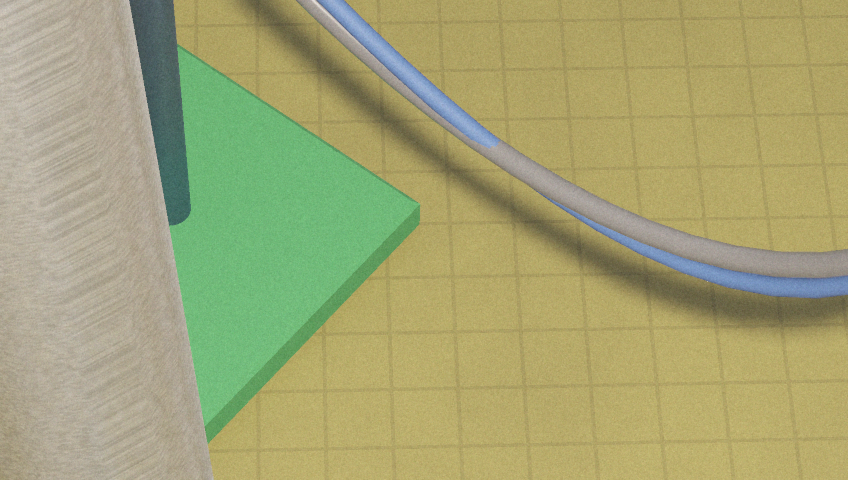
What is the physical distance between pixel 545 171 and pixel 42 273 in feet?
0.890

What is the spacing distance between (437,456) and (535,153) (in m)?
0.113

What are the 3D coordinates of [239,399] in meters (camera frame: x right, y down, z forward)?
(-0.054, 0.046, 0.802)

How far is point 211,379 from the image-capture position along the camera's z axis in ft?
2.618

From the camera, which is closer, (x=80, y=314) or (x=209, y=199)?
(x=80, y=314)

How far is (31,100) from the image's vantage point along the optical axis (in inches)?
15.33

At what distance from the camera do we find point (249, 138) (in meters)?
0.846

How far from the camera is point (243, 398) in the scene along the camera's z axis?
80.4 cm

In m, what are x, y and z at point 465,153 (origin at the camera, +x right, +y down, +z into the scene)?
(0.013, -0.027, 0.863)

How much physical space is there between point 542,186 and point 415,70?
4.4 centimetres

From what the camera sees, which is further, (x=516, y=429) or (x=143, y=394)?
(x=516, y=429)

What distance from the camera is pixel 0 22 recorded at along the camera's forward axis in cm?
37.5

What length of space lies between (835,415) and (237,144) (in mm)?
199

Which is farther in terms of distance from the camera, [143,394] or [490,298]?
[490,298]

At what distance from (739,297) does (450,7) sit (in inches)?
5.55

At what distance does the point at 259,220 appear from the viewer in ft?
2.721

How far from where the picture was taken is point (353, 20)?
0.684 meters

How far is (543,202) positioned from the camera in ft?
2.800

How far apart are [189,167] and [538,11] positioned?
0.133m

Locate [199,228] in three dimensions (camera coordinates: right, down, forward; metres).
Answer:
(-0.067, -0.003, 0.827)

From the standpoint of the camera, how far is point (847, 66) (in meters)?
0.886
